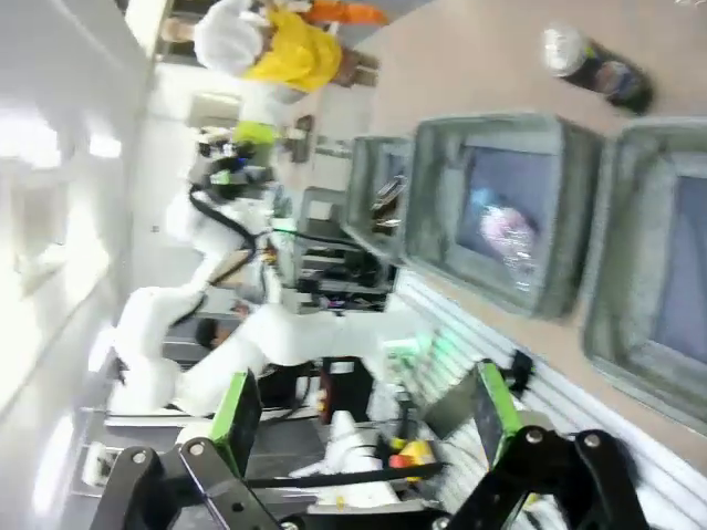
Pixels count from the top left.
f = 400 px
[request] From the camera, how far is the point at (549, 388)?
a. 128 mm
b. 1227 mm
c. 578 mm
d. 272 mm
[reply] c
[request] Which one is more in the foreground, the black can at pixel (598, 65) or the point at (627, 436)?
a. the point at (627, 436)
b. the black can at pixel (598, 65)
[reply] b
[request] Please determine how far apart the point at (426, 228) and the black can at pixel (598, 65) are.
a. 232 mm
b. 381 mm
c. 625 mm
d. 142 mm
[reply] b
